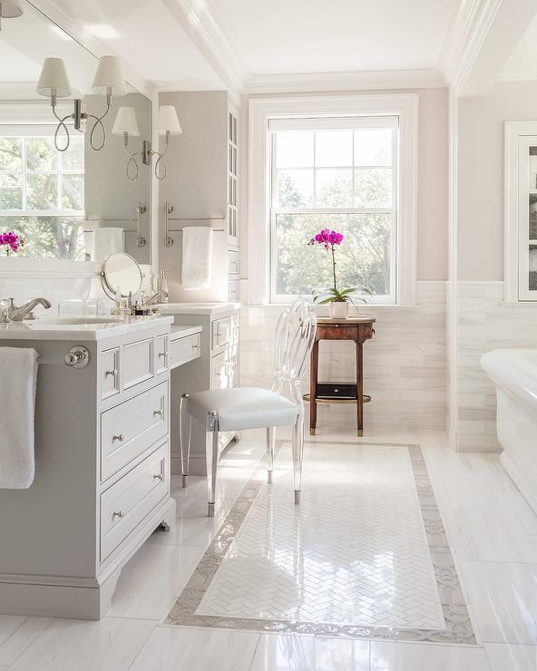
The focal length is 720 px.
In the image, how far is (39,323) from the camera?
2676 millimetres

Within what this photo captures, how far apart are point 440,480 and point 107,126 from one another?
104 inches

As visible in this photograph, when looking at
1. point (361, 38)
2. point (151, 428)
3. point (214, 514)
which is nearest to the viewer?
point (151, 428)

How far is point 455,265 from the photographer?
15.4 ft

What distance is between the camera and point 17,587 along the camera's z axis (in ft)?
7.45

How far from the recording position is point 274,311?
5375mm

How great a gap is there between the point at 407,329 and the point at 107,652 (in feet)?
12.0

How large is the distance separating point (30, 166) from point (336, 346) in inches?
113

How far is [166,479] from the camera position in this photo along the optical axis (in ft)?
10.0

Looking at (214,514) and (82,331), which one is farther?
(214,514)

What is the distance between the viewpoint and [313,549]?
9.43 ft

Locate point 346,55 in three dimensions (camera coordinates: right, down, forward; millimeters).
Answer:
(508, -1834, 4738)

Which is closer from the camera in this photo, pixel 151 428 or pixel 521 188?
pixel 151 428

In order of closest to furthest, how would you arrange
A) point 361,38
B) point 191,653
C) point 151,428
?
point 191,653 < point 151,428 < point 361,38

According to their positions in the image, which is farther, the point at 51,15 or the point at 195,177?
the point at 195,177

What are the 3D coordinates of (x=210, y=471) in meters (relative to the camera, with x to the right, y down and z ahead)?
(-0.27, 0.64, 3.39)

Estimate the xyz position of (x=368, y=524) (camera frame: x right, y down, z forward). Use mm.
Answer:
(443, 835, 3193)

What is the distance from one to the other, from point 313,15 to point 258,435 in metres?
2.72

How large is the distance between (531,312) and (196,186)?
2.37 m

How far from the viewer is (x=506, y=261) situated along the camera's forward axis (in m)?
4.62

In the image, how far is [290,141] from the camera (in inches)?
214

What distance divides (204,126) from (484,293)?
7.17 feet

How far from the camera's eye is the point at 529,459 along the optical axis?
3533mm
